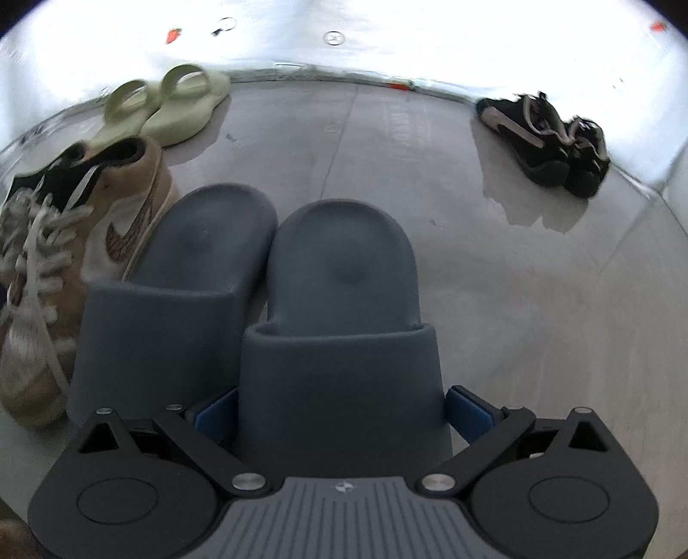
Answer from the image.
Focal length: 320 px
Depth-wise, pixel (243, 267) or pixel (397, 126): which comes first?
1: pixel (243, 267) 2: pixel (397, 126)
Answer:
1
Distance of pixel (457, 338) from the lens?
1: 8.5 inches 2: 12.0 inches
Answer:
1
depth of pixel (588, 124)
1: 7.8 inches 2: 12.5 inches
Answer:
2
